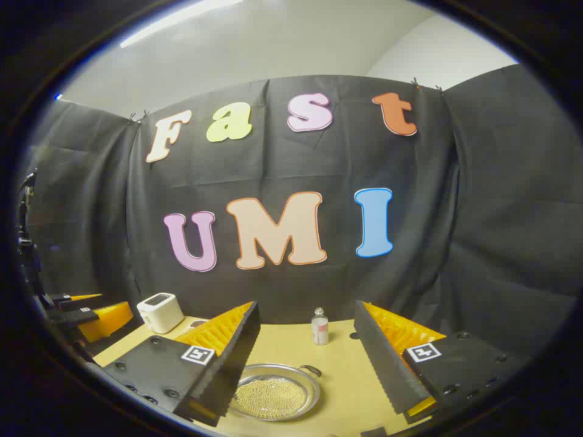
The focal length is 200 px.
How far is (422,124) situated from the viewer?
0.661 m

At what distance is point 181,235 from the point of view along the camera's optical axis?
796 millimetres

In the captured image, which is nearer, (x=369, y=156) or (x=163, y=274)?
(x=369, y=156)

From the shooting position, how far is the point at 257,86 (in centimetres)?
73.2

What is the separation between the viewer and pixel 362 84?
0.686 meters

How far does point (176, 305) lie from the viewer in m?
0.780

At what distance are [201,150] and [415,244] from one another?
1.048m

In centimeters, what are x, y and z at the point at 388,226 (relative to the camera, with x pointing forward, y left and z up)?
(72.7, -39.8, -3.7)

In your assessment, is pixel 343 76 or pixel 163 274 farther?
pixel 163 274

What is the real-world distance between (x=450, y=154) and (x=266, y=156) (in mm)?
849

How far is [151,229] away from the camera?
0.819 meters

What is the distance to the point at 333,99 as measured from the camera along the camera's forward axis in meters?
0.711

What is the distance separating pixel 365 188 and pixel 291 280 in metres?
0.528

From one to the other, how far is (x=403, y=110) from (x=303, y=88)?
48.6 centimetres

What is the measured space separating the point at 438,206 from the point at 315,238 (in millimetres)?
581

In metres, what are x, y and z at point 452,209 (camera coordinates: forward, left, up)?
(0.651, -0.710, 0.051)

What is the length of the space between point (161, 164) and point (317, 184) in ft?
2.570

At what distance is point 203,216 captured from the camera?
776 mm

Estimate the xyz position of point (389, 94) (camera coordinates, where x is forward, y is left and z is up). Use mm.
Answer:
(671, -453, 691)

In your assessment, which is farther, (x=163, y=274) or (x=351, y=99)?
(x=163, y=274)

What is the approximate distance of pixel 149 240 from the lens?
82.5cm
